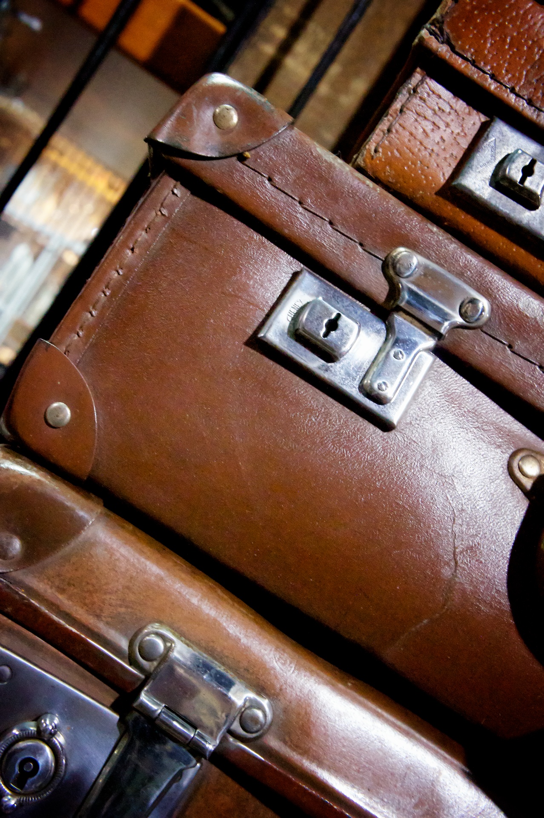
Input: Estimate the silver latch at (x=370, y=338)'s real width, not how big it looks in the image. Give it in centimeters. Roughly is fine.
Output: 5
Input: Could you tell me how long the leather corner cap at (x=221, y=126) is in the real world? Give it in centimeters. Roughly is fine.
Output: 4
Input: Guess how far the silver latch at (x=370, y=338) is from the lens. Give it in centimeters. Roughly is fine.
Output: 20
